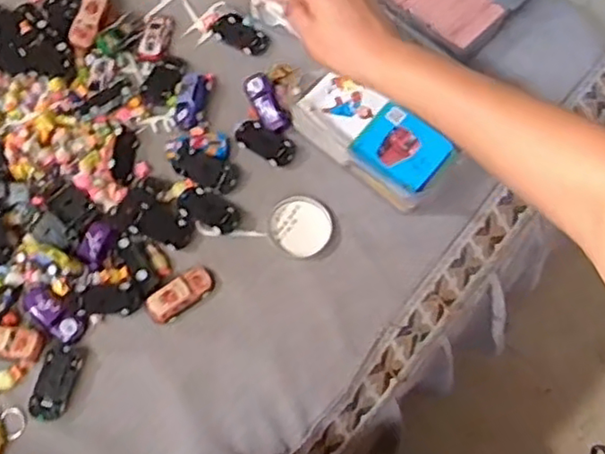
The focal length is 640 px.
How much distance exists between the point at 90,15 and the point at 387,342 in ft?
1.552

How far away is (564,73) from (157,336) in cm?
55.4

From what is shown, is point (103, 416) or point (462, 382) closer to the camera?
point (103, 416)

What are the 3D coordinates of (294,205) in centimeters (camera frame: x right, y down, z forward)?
(-0.8, -2.1, 63.9)

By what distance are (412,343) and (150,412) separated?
0.261 meters

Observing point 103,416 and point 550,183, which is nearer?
point 550,183

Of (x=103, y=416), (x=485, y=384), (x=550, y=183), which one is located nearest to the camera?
(x=550, y=183)

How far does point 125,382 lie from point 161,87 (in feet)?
1.042

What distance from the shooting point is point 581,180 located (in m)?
0.418

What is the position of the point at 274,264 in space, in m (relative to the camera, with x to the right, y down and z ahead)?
(-0.027, 0.037, 0.616)

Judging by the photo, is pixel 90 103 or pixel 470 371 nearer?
pixel 90 103

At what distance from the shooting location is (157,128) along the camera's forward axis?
0.680 metres

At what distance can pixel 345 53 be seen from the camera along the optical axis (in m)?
0.500

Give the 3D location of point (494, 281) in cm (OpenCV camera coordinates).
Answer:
(20.6, 5.8, 68.3)

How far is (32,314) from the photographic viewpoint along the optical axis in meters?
0.583

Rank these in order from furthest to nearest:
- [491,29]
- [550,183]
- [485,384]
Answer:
[485,384], [491,29], [550,183]

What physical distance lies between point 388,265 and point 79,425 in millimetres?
321

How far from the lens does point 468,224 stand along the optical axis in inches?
26.10

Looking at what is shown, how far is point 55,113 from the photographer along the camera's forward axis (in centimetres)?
67.0

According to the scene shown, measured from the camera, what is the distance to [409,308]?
634 mm

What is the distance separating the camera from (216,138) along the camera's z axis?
2.155 feet

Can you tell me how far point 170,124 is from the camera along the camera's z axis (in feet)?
2.241

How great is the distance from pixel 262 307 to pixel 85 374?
0.170 meters
